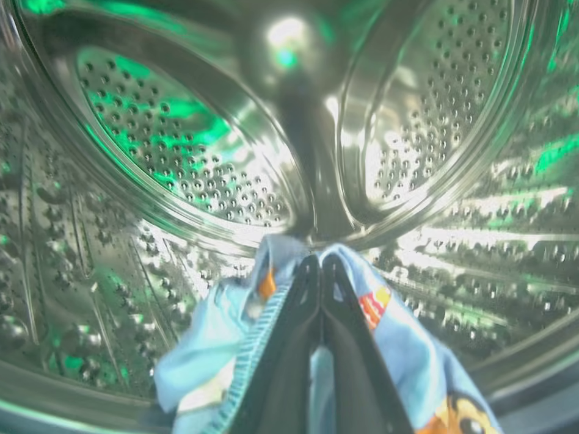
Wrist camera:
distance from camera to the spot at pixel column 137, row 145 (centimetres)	37.8
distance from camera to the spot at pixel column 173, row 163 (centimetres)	39.0
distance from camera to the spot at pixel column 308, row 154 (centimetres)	35.3
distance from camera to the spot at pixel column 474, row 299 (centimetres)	27.4
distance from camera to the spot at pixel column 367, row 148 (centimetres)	35.0
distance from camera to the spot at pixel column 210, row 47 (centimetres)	29.9
